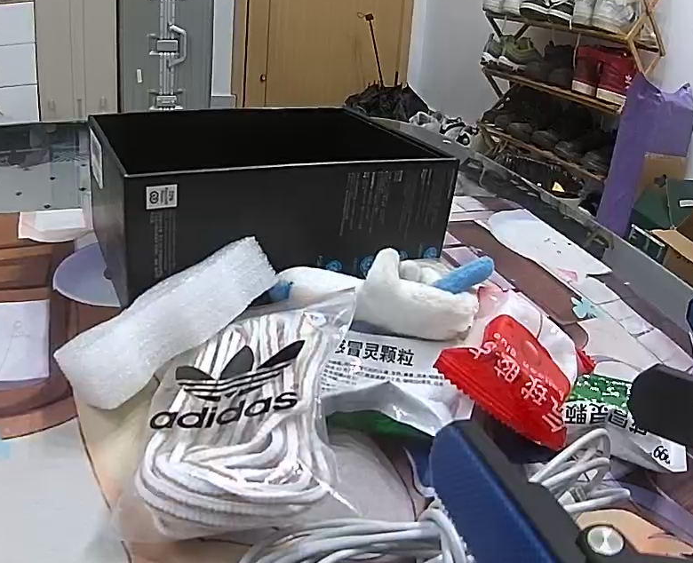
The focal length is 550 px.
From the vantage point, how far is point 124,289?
225mm

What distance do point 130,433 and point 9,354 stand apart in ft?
0.239

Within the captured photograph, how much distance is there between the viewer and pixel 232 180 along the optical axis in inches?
8.68

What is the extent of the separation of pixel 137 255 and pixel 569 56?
1.840 meters

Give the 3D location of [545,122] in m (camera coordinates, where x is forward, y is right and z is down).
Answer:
(1.802, 0.731, -0.543)

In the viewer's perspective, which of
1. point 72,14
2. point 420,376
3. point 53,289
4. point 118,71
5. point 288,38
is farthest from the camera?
point 288,38

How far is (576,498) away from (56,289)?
10.13 inches

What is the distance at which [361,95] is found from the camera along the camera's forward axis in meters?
2.517

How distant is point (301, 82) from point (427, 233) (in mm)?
2481

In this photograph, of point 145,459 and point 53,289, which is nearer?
point 145,459

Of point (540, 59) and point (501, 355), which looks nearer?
point (501, 355)

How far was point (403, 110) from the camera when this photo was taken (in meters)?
2.426

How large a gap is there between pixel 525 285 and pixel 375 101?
7.364ft

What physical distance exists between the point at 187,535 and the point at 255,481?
29 mm

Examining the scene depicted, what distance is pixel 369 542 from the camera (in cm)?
14.5

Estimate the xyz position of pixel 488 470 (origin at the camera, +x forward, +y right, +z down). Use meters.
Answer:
(0.095, 0.028, 0.034)

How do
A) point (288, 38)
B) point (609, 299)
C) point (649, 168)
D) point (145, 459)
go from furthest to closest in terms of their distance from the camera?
point (288, 38), point (649, 168), point (609, 299), point (145, 459)

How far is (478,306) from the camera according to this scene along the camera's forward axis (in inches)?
8.90

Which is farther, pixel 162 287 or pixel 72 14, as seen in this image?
pixel 72 14

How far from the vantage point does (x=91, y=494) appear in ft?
0.501

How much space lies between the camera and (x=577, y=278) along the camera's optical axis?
36.4 cm

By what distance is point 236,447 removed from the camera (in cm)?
14.1

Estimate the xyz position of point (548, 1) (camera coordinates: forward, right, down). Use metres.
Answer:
(1.542, 0.717, -0.881)
